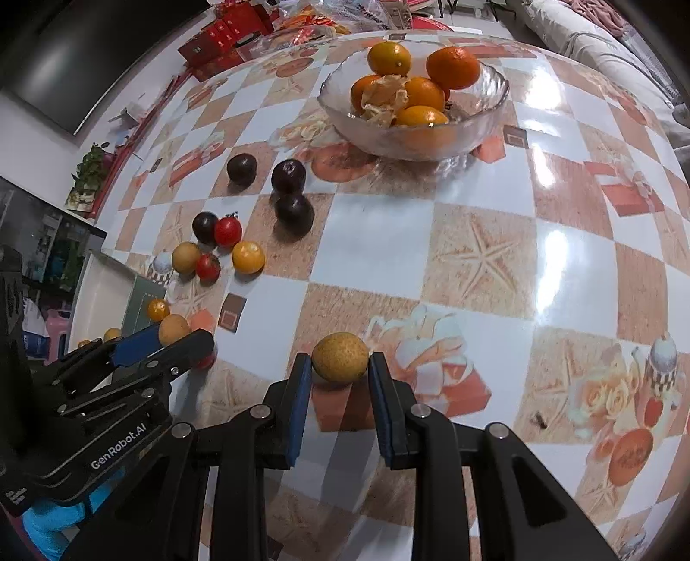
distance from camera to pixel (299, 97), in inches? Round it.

About 9 in.

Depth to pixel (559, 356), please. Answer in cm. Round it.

About 10 cm.

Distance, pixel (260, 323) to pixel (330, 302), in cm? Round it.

About 5 cm.

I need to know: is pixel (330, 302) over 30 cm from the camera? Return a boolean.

False

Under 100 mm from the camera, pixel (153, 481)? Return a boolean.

True

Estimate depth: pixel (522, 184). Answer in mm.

About 131 mm.

